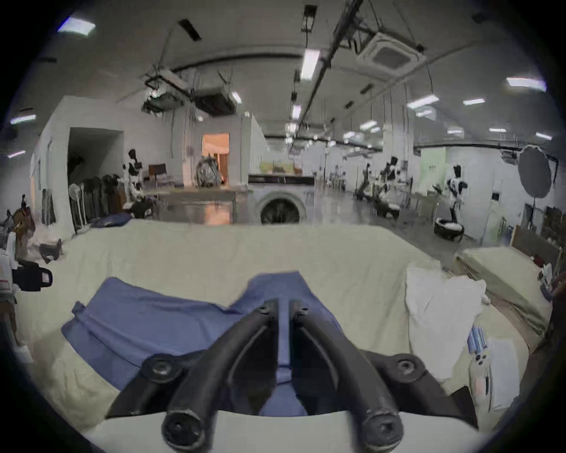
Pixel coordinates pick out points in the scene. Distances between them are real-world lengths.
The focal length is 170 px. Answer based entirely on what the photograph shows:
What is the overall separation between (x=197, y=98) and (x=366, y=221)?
19.718 feet

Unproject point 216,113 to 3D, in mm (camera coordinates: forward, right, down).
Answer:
(5003, -2465, -4180)

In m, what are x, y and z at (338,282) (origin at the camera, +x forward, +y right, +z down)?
(0.445, 0.158, 0.159)

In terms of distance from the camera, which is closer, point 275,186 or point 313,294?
point 313,294

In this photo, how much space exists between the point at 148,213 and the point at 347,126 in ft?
27.729

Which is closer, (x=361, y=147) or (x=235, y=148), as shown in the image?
(x=235, y=148)

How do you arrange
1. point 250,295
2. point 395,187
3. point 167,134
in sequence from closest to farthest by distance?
point 250,295 < point 395,187 < point 167,134

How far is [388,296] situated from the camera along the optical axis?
367 millimetres

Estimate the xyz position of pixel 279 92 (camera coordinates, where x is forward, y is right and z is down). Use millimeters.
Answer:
(6126, -168, -6182)

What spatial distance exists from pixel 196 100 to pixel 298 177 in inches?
204.92

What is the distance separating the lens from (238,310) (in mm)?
323

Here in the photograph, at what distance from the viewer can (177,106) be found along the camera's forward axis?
164.02 inches

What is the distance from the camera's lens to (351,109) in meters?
6.367

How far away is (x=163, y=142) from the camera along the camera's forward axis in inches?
178.90

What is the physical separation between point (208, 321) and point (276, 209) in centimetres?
124.2

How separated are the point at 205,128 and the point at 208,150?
91.8 cm

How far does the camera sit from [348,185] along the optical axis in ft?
23.963

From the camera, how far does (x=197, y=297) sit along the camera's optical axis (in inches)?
14.27

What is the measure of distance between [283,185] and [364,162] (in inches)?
278.56

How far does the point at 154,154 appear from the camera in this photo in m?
4.247

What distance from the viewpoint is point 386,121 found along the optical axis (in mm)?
5010

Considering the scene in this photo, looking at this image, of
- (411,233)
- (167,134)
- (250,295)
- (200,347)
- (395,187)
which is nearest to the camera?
(200,347)

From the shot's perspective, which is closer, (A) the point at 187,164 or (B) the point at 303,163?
(A) the point at 187,164
